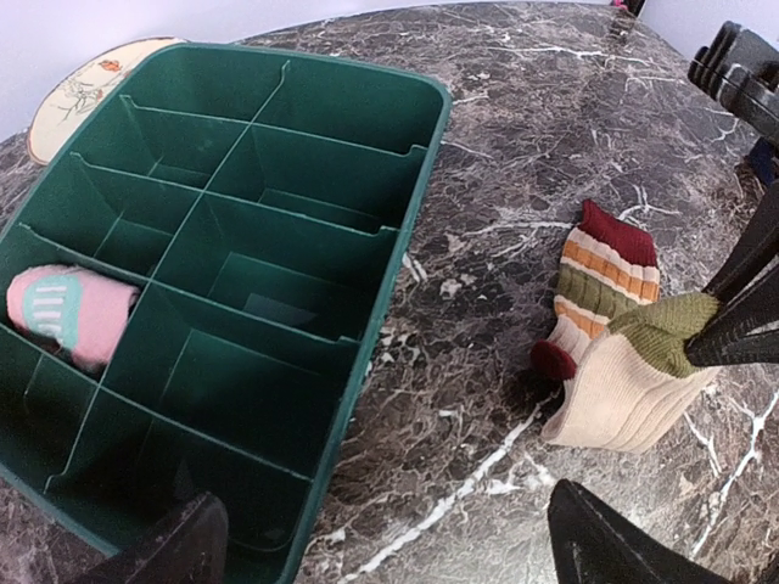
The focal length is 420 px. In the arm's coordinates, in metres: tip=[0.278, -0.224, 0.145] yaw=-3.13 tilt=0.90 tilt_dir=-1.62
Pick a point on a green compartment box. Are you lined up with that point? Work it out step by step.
Green compartment box: at (245, 183)
Going straight down, the gripper lands at: (369, 503)
Gap right in the picture ≈ -0.085 m
Gap up in the picture ≈ 0.194 m
Picture right, in the arm's axes = (cos(yaw), sin(yaw)) = (cos(-3.13), sin(-3.13)) = (-1.000, -0.012)
Picture up, in the arm's axes = (-sin(yaw), cos(yaw)) = (0.012, -1.000)
Move = gap right × picture right + gap up × picture up = -0.085 × (-1.000, -0.012) + 0.194 × (0.012, -1.000) = (0.087, -0.193) m
Target = tip + move = (0.278, -0.224) + (0.087, -0.193) = (0.365, -0.417) m
Length of the move = √(0.087² + (-0.193)²) = 0.212 m
Lined up (within 0.02 m)? 0.212 ≥ 0.02, so no
